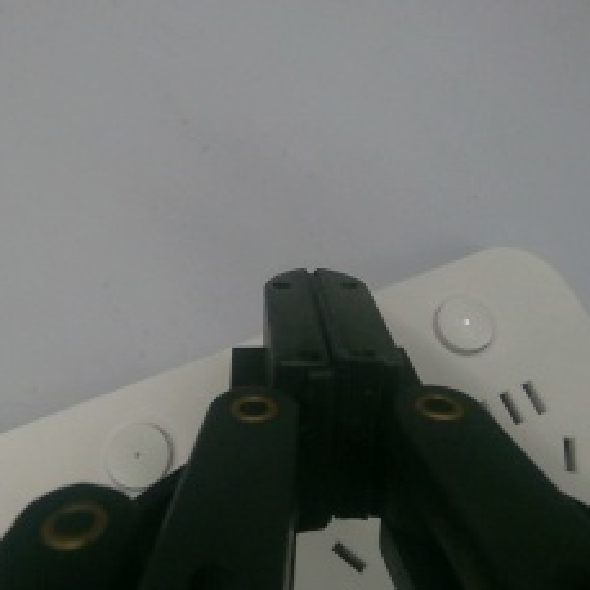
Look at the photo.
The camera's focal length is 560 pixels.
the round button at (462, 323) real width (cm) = 1.5
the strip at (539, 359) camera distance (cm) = 13.5
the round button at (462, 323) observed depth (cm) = 13.7
